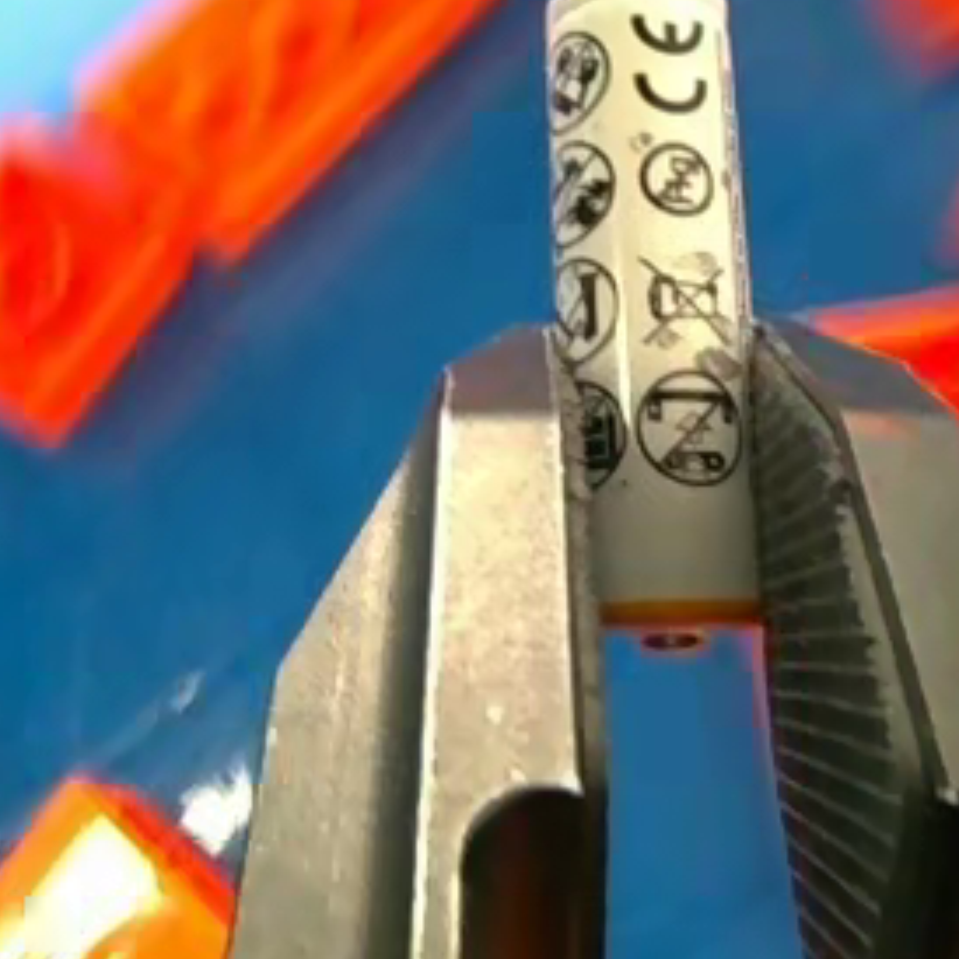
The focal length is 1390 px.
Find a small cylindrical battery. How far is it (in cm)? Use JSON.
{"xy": [649, 201], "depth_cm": 10.3}
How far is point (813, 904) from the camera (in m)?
0.071
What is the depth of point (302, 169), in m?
0.174
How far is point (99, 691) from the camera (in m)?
0.150
